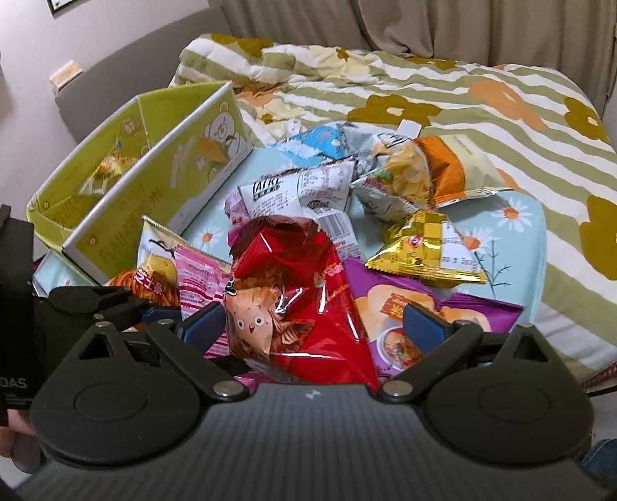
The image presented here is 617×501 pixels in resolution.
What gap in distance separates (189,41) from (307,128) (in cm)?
108.3

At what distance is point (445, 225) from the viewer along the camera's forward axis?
0.207 metres

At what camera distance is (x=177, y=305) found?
226mm

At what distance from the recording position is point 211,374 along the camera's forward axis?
0.063 metres

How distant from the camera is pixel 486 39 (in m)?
0.895

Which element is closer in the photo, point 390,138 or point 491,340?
point 491,340

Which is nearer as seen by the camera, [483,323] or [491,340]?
[491,340]

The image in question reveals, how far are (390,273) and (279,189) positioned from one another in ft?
0.383

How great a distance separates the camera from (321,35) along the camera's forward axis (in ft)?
4.381

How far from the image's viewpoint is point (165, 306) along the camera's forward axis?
0.210m

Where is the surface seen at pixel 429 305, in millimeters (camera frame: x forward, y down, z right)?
(171, 44, 76)

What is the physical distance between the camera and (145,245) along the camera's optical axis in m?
0.247

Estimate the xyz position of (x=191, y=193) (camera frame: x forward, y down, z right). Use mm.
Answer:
(343, -55, -153)

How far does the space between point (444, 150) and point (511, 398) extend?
11.49 inches

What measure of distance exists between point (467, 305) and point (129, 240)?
12.57 inches

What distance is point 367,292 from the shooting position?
0.187m

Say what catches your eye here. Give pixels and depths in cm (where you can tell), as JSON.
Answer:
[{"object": "striped flower quilt", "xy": [462, 100], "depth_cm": 72.7}, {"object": "purple bag", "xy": [385, 308], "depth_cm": 17.5}, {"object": "crumpled red bag", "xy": [301, 301]}, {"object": "yellow-green cardboard box", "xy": [127, 192], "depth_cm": 24.9}]
